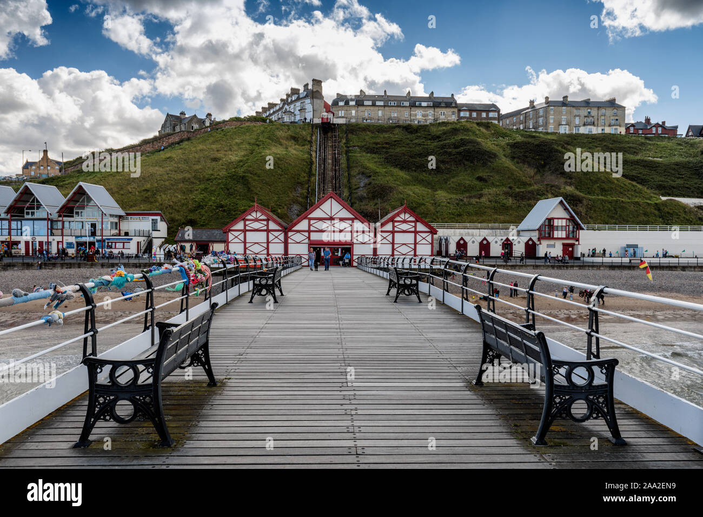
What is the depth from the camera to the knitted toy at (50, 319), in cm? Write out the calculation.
Edge pixels: (40, 319), (63, 316)
Physical size parallel to the image plane ~ 23.4 cm
Size in the image = sqrt((63 - 40)**2 + (319 - 316)**2) = 23 px
Focal length ~ 440 px
Distance = focal length * physical size / size in the image = 440 * 23.4 / 23 = 447.7 cm
